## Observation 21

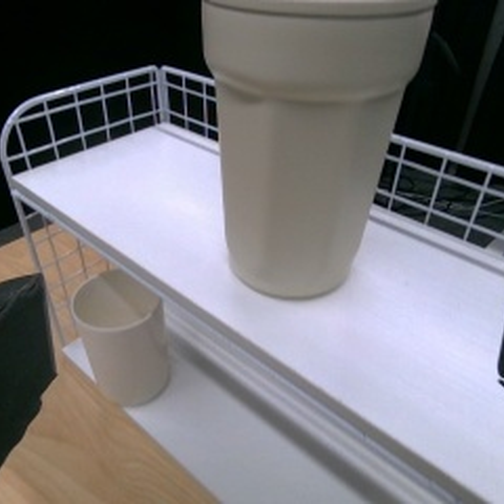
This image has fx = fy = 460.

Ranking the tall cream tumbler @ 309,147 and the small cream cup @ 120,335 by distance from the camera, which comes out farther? the small cream cup
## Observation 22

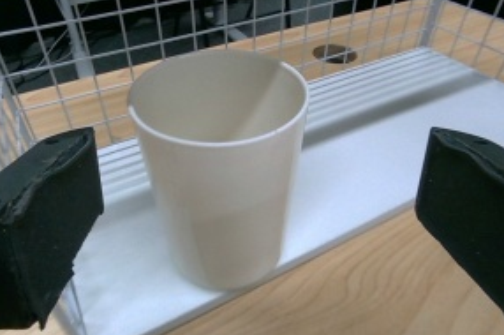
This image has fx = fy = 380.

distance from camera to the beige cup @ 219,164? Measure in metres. 0.140 m
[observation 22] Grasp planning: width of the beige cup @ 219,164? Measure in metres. 0.065 m
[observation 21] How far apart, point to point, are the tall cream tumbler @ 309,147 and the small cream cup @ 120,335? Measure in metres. 0.216 m
